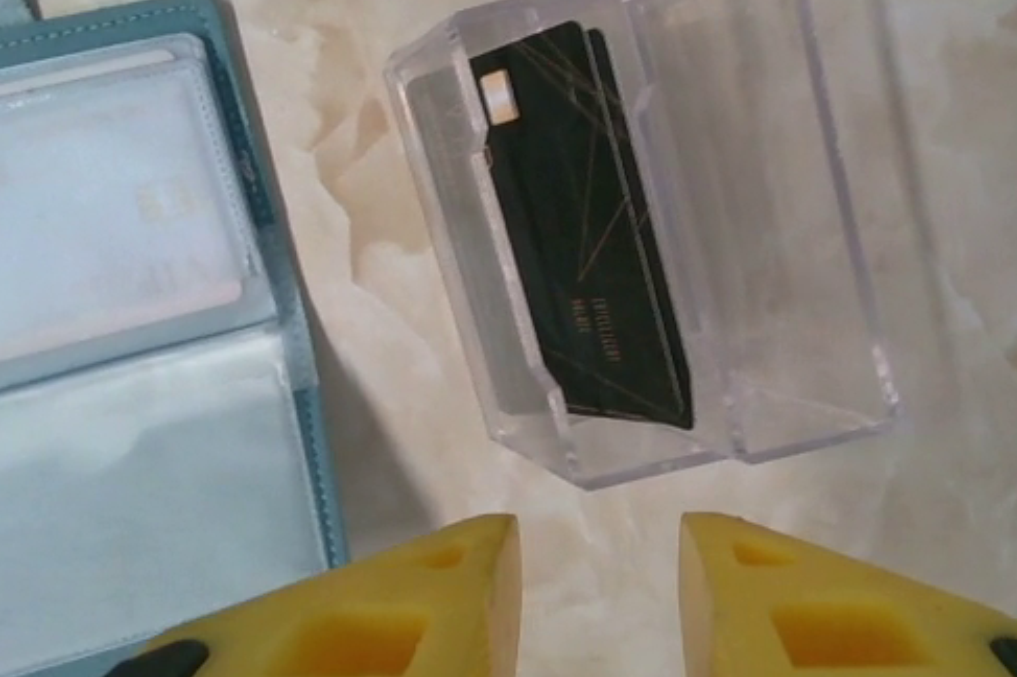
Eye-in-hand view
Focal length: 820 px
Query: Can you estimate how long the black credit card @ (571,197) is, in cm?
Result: ~8.6 centimetres
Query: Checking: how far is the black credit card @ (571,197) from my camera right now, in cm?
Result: ~17.6 centimetres
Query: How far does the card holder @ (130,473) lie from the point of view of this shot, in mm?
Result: ~190 millimetres
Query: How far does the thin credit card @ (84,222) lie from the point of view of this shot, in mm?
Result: ~187 millimetres
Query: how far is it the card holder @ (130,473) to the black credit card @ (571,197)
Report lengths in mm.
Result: ~122 millimetres
